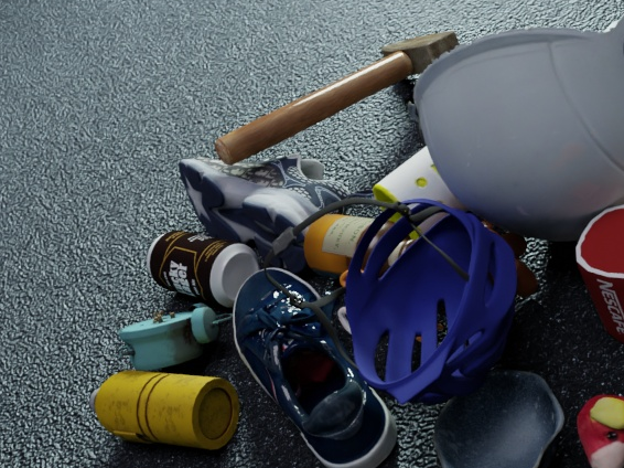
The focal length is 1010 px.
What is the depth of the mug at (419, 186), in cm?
105.8
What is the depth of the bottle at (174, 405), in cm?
102.2
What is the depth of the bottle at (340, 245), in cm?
102.4
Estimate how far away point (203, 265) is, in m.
1.109
